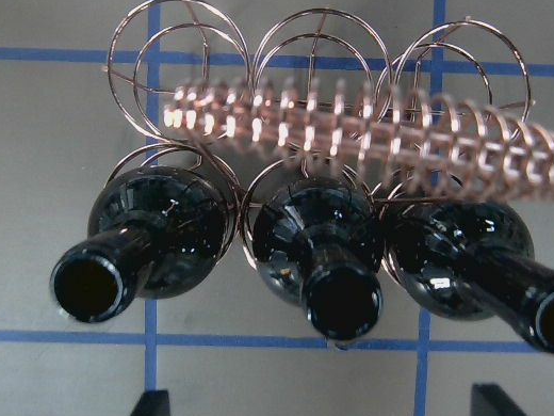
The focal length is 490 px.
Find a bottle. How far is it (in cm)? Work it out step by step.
Location: (158, 218)
Edges: (89, 217), (197, 283)
Span in pixels = √((197 − 89)² + (283 − 217)²) = 127 px
True span ≈ 6.5 cm
Depth = focal length × true span / span in pixels = 490 × 6.5 / 127 = 25.1 cm
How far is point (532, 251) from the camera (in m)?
0.254
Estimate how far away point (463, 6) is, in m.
0.407
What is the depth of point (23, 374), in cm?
42.9
